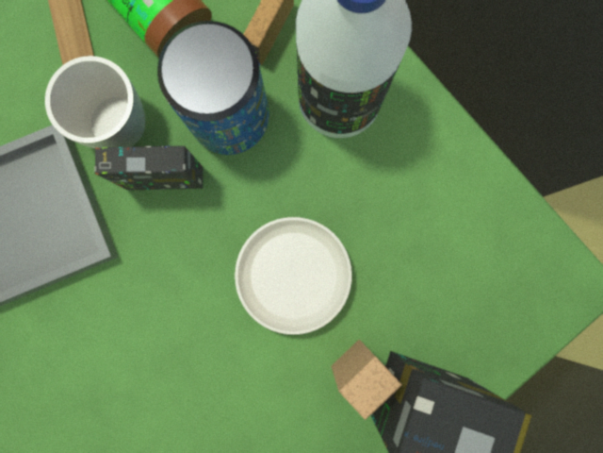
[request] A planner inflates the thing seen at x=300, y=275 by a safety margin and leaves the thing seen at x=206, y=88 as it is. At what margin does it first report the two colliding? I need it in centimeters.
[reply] 6.3
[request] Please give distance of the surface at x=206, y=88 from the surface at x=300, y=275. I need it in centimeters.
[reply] 17.6
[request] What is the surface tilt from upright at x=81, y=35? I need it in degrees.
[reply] 90
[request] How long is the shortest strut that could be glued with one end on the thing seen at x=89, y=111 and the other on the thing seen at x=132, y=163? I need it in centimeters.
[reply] 0.7
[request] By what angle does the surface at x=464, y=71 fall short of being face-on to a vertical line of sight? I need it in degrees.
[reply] 90
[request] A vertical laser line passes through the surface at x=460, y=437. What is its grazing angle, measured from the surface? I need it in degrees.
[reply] 90
